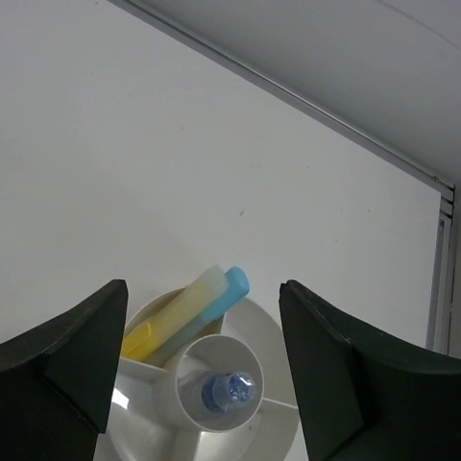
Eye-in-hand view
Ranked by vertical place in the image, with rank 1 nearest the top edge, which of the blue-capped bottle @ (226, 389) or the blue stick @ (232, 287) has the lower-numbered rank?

the blue stick

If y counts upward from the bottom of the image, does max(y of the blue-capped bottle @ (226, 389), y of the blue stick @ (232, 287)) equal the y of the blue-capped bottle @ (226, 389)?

no

